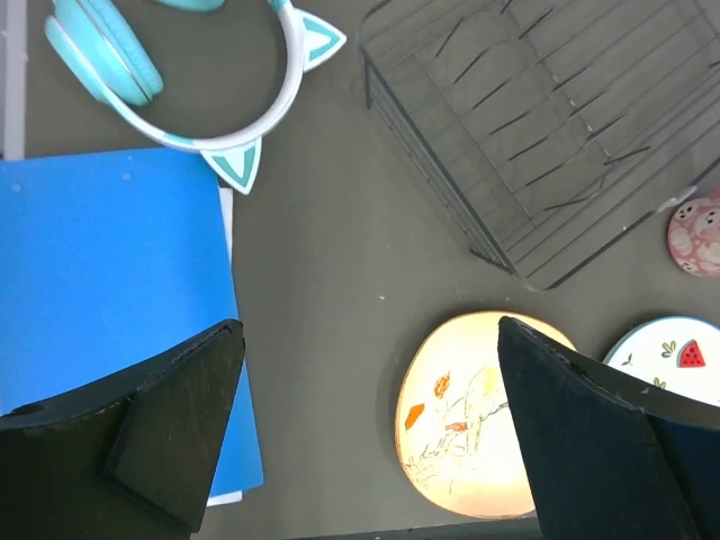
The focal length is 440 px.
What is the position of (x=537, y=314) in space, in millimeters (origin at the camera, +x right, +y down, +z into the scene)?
(177, 45, 452)

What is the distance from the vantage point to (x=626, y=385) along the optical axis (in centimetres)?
8.5

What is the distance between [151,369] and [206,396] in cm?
2.3

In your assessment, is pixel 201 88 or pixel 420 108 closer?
pixel 201 88

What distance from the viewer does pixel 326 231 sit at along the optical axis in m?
0.418

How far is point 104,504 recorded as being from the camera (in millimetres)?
76

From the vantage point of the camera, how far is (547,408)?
0.103m

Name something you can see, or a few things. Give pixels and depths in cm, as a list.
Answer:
- blue folder (114, 282): 37.9 cm
- bird plate (467, 417): 43.0 cm

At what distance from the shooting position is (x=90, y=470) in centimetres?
7.2

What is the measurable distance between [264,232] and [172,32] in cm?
20.0

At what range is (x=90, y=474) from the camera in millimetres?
72

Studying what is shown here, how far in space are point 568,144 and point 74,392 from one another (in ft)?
1.597

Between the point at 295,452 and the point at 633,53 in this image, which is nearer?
the point at 295,452

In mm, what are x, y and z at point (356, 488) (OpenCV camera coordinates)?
(-9, 210, 420)

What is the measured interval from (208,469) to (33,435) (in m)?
0.068

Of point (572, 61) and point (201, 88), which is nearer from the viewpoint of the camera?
point (201, 88)

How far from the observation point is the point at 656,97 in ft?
1.565

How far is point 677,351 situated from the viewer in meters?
0.469
